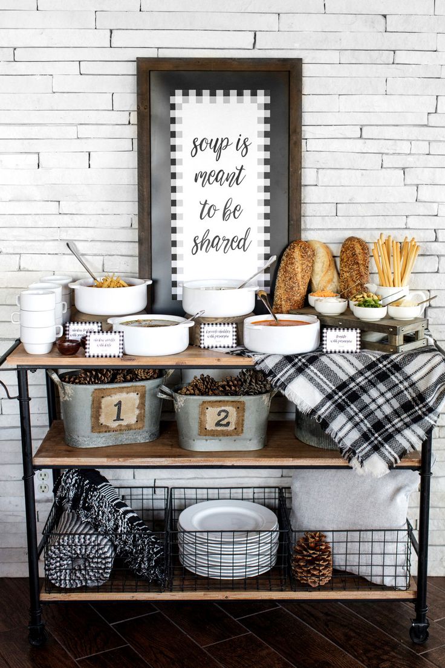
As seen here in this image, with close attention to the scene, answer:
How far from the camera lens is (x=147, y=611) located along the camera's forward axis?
97.2 inches

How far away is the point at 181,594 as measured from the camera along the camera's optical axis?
2.25 metres

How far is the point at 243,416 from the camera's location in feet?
7.34

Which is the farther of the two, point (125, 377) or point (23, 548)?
point (23, 548)

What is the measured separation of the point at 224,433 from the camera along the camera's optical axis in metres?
2.25

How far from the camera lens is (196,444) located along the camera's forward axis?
7.41 feet

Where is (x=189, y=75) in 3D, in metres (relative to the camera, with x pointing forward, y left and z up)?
(2.36, 0.11, 0.90)

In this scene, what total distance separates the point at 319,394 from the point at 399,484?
495mm

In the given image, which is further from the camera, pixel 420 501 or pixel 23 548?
pixel 23 548

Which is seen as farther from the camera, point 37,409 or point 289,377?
point 37,409

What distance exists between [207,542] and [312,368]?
0.71 m

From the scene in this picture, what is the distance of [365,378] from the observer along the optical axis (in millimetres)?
2137

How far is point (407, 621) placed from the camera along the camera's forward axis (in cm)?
241

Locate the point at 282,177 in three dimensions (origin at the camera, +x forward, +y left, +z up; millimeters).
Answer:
(2422, -214, 556)

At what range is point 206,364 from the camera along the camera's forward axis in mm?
2074

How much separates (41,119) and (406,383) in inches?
60.6

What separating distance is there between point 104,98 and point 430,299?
1313mm

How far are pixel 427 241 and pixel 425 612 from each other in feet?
4.24

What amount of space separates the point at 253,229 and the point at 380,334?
607mm

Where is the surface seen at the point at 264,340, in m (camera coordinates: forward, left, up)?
(2.11, -0.13, -0.02)

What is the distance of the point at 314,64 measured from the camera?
93.9 inches
